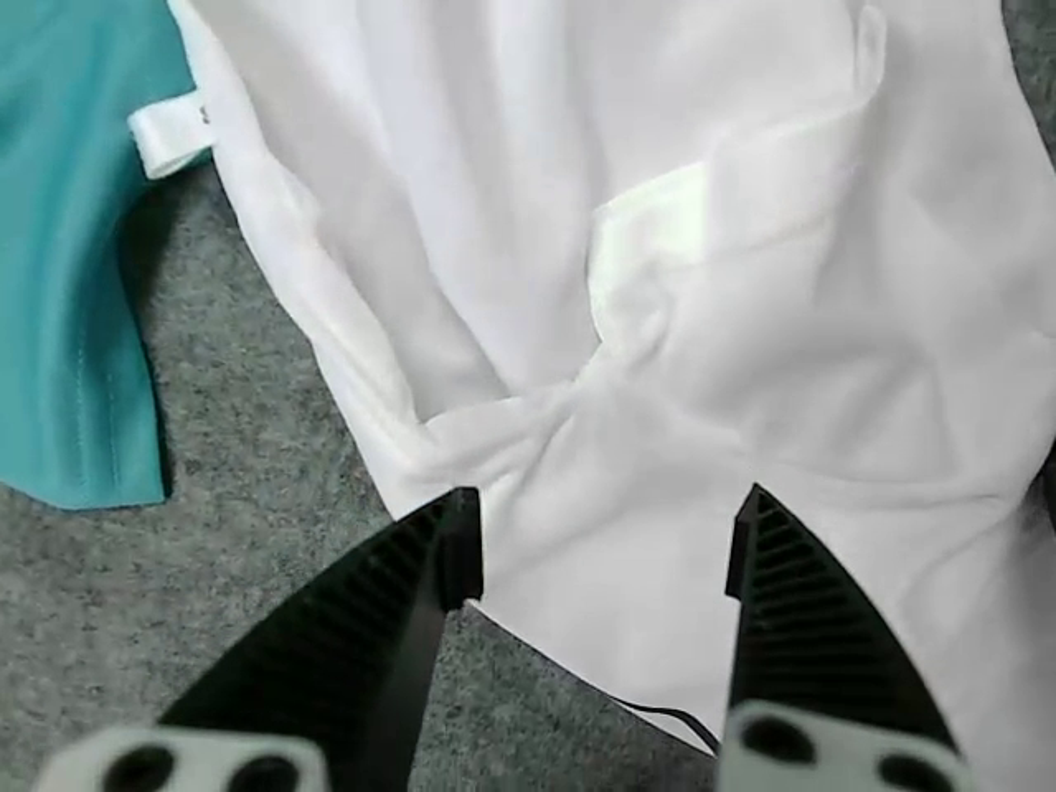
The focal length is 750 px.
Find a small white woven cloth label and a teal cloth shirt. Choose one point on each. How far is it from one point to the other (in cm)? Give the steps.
Small white woven cloth label: pixel (167, 136), depth ~ 16.6 cm
Teal cloth shirt: pixel (66, 248), depth ~ 16.8 cm
Gap in the image plane ~ 3.4 cm
Depth gap = 16.8 - 16.6 = 0.2 cm
Total distance = sqrt(gap in the image plane**2 + depth gap**2) = sqrt(3.4**2 + 0.2**2) = 3.4 cm
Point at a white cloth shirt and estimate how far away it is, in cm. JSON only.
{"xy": [693, 297], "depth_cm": 18.2}
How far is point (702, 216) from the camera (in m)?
0.177
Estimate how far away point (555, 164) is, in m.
0.173
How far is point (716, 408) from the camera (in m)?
0.189
